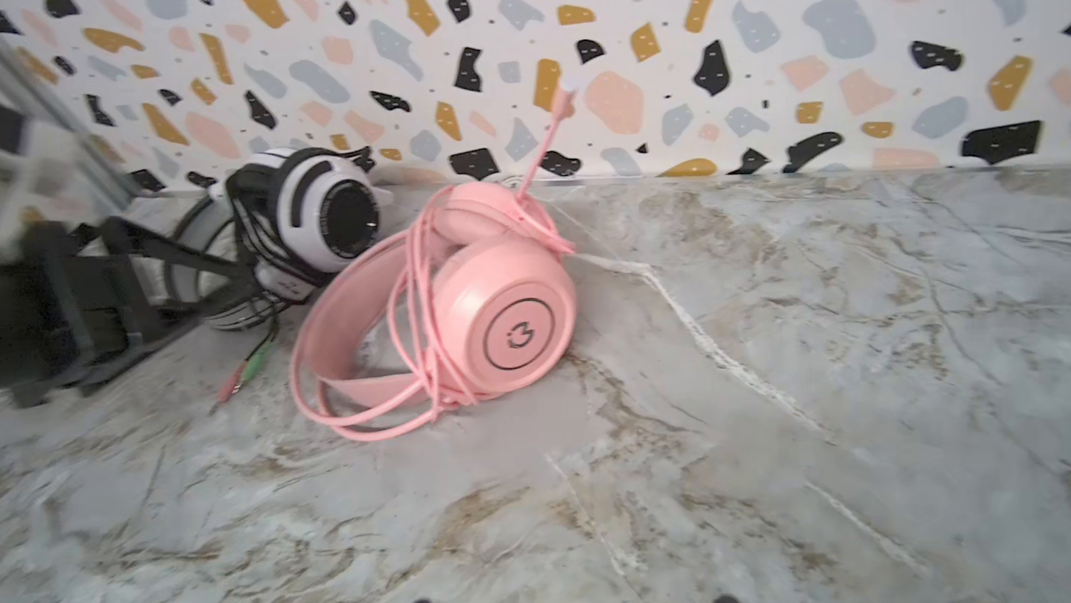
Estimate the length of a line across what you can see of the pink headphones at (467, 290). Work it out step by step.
True span: about 13.0 cm
Opposite edges: (412, 224), (539, 376)
Span in the image = sqrt((539 - 412)^2 + (376 - 224)^2) = 198 px
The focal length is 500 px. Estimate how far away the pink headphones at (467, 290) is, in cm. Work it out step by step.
Distance = focal length * true span / span in the image = 500 * 13.0 / 198 = 32.8 cm
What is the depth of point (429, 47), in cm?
48.0
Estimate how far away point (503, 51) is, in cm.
46.9
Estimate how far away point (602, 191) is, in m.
0.498
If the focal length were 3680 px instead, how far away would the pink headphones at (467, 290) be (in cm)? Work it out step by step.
Distance = focal length * true span / span in the image = 3680 * 13.0 / 198 = 241.6 cm
